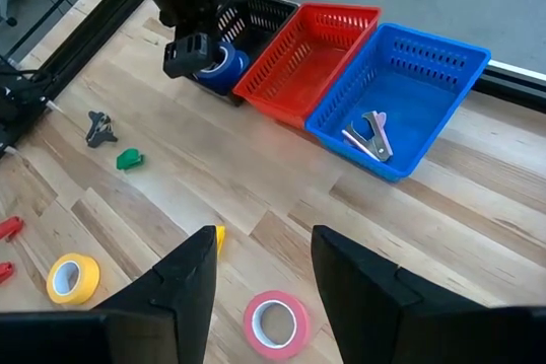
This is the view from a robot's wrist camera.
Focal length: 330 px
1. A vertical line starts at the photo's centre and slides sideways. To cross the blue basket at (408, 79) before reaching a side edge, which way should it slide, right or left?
right
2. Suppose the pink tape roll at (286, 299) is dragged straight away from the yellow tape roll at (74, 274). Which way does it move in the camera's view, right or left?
right
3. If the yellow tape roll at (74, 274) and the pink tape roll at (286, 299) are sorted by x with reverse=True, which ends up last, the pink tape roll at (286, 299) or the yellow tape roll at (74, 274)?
the yellow tape roll
